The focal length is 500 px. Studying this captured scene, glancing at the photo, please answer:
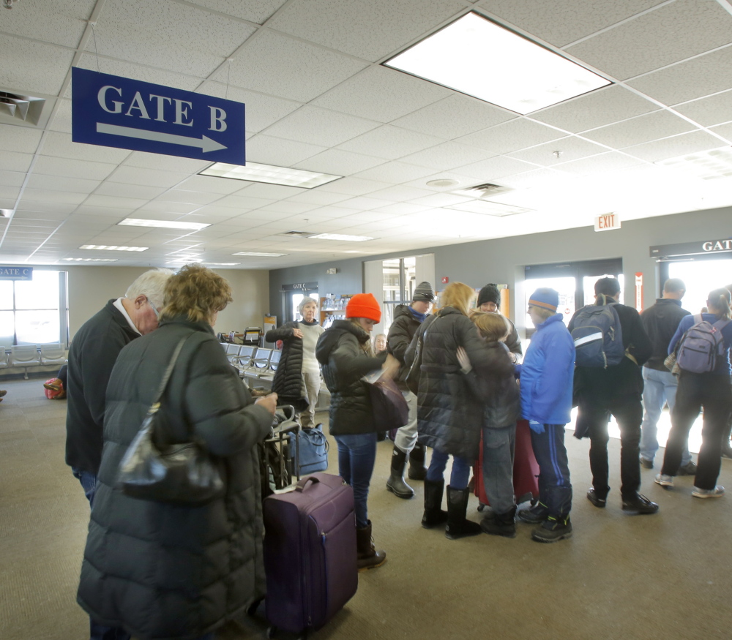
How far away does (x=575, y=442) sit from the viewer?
503 centimetres

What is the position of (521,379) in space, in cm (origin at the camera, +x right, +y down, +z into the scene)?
(94, 36, 305)

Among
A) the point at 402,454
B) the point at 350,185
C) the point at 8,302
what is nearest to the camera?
the point at 402,454

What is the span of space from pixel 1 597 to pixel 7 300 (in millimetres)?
14645

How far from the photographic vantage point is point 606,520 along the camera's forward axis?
323 centimetres

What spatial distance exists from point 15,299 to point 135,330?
50.5 ft

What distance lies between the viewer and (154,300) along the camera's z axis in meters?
1.96

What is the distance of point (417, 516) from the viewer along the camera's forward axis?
3.33 metres

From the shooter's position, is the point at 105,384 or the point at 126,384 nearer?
the point at 126,384

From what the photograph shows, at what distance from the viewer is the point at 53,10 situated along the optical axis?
2107mm

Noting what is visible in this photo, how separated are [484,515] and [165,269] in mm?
2470

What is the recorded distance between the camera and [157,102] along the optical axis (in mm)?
2379

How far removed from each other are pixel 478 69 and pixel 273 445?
223 centimetres

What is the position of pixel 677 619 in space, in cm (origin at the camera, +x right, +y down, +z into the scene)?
(137, 132, 222)

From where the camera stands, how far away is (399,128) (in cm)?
359

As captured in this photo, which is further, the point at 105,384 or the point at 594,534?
the point at 594,534

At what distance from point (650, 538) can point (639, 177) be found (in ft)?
11.8

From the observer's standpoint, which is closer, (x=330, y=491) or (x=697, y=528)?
(x=330, y=491)

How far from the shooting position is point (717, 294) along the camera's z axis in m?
3.66

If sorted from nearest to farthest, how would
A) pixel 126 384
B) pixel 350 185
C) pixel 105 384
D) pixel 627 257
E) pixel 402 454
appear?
pixel 126 384, pixel 105 384, pixel 402 454, pixel 350 185, pixel 627 257

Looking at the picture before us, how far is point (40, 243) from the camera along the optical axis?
30.1 ft

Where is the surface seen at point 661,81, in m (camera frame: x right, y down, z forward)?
(1.67, -1.35, 2.85)

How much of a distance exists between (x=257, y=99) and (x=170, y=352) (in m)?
2.17
